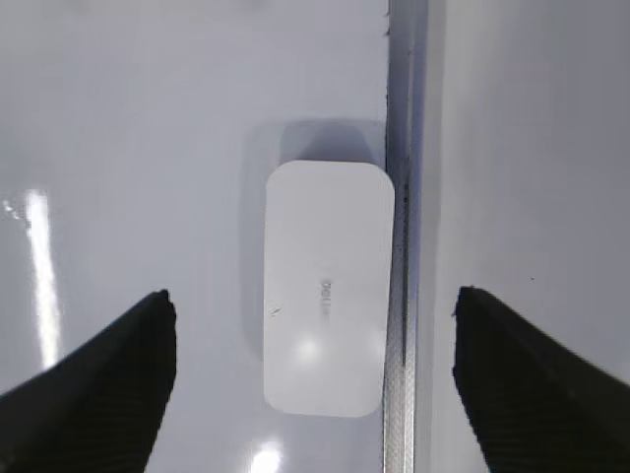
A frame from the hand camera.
Question: How far is pixel <252, 369> located from pixel <507, 324>?
[A] 209 mm
[B] 337 mm
[C] 130 mm
Answer: A

Question: camera to the eraser at <324, 286> distance pls
[A] 119 mm
[B] 29 mm
[C] 58 mm
[D] 242 mm
Answer: D

Question: Could you estimate how far pixel <507, 324> is from the camera?
[A] 96 mm
[B] 193 mm
Answer: A

